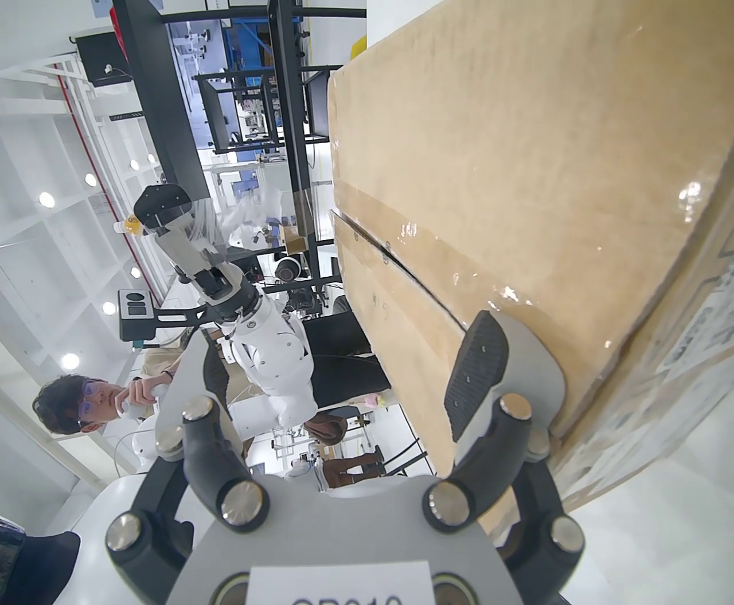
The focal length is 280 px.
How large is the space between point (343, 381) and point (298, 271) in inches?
32.84

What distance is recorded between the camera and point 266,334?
15.25 inches

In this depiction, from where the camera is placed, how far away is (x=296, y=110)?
0.68 metres

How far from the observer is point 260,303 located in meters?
0.37

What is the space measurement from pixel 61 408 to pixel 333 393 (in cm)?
86.2

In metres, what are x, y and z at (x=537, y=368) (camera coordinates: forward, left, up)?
(0.076, -0.049, -0.018)

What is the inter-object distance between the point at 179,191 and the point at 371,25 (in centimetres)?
47.7

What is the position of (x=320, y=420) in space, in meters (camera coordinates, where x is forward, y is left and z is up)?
(1.212, 0.177, -0.506)

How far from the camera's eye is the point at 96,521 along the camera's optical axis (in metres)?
0.37

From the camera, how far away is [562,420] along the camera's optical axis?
3.61 inches

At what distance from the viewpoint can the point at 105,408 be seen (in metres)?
0.89

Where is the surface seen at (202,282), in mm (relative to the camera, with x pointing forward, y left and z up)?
(303, 174, 24)

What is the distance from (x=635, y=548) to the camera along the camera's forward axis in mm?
207

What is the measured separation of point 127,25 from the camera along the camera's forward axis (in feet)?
1.68

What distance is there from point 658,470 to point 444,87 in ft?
0.95

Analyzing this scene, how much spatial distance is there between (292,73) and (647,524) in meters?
0.94

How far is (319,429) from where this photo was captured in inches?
48.30
